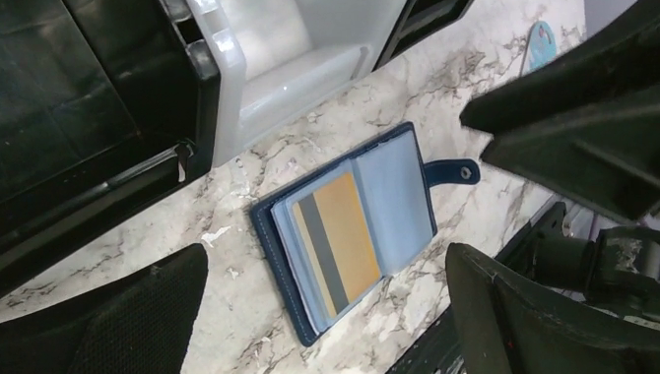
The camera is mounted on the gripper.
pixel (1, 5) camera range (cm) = 17
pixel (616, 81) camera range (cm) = 20
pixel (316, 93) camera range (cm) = 24
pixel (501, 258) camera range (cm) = 46
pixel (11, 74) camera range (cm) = 18
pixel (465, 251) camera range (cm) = 13
